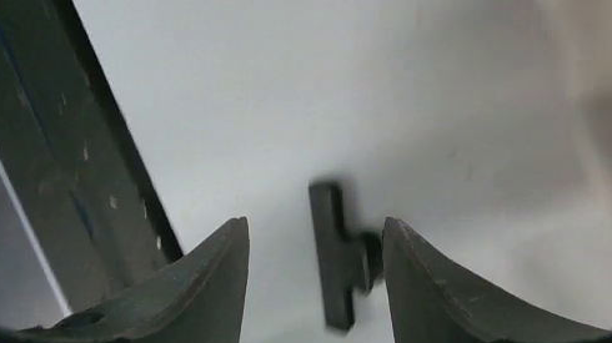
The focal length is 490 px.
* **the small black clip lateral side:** right
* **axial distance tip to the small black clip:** 6.8 cm
